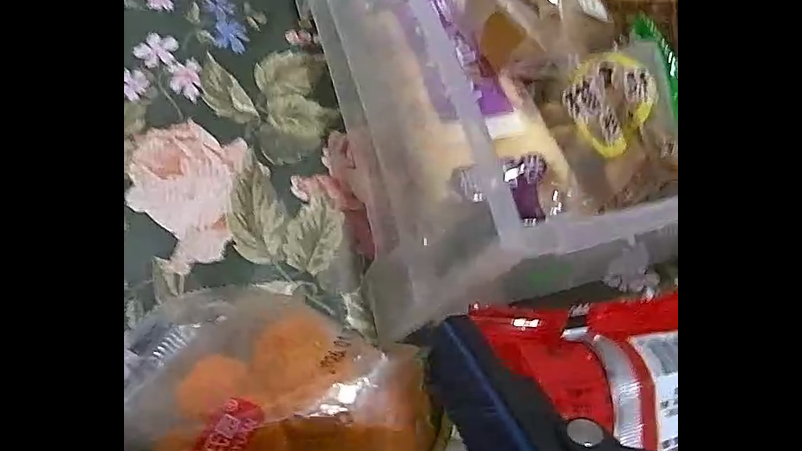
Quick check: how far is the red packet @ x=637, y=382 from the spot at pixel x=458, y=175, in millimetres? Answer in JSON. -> {"result_mm": 78}
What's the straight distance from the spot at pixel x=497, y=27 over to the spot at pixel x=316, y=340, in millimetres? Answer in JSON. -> {"result_mm": 101}
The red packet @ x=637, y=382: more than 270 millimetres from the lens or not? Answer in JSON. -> {"result": false}
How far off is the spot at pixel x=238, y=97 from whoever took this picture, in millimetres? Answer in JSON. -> {"result_mm": 178}
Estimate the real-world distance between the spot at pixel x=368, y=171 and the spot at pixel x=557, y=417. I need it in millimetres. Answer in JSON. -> {"result_mm": 102}
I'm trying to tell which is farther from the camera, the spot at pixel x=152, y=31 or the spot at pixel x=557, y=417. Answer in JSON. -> {"result": "spot at pixel x=152, y=31"}
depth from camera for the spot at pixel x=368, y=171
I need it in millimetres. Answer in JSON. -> {"result_mm": 165}
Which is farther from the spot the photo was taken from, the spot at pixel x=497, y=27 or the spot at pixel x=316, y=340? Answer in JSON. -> {"result": "spot at pixel x=497, y=27"}
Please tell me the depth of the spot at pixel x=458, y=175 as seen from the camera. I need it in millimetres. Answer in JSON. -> {"result_mm": 137}
